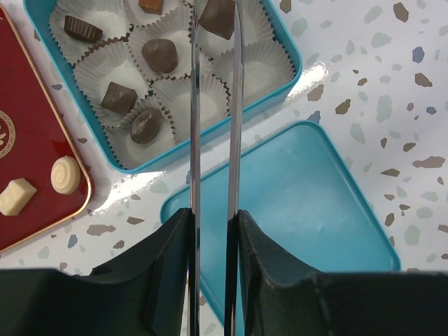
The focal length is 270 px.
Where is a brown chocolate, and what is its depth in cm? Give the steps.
Location: (159, 52)
Edge pixels: (143, 55), (177, 55)
Size in the image = 177 - 143 = 34 px
Physical size ≈ 3.3 cm
Depth = focal length × physical size / size in the image = 270 × 3.3 / 34 = 26.2 cm
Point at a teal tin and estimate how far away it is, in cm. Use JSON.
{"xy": [273, 99], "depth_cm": 23.5}
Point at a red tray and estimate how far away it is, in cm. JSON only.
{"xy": [36, 139], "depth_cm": 28.6}
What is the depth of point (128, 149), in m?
0.269
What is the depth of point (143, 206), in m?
0.284
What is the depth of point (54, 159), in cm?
28.6
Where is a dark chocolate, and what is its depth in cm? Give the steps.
Location: (120, 98)
Edge pixels: (105, 93), (133, 104)
Size in the image = √((133 - 105)² + (104 - 93)²) = 30 px
Physical size ≈ 2.7 cm
Depth = focal length × physical size / size in the image = 270 × 2.7 / 30 = 24.3 cm
